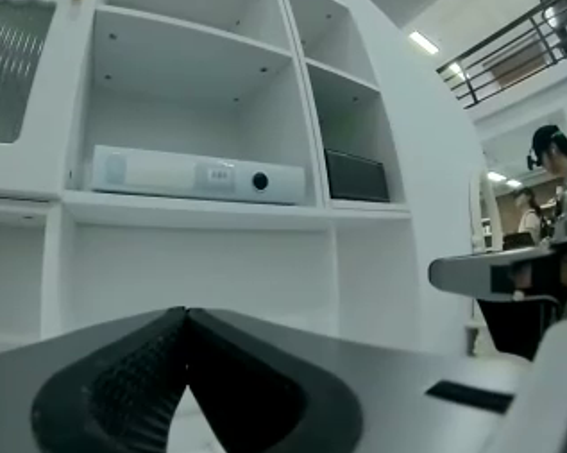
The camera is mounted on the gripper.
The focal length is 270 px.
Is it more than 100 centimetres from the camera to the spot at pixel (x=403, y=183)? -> no
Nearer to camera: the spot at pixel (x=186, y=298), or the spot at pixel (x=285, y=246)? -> the spot at pixel (x=186, y=298)
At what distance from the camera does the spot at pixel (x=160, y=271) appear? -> 52.7 centimetres
